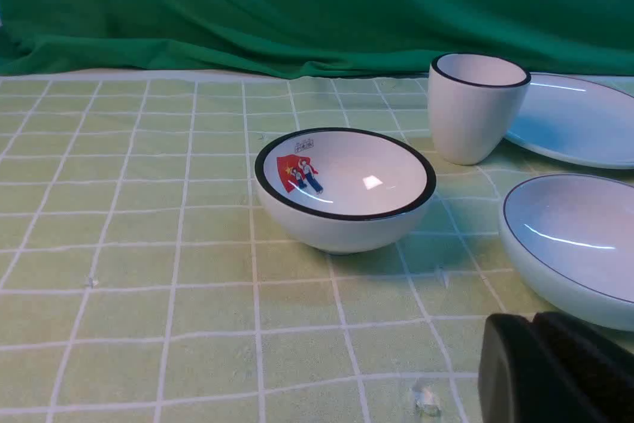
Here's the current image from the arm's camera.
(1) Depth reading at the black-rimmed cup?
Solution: approx. 40.4 centimeters
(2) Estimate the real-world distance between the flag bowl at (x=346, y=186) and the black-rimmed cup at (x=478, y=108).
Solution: approx. 11.8 centimeters
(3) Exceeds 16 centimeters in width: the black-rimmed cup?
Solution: no
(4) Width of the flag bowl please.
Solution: approx. 10.3 centimeters
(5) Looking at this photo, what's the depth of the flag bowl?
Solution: approx. 37.9 centimeters
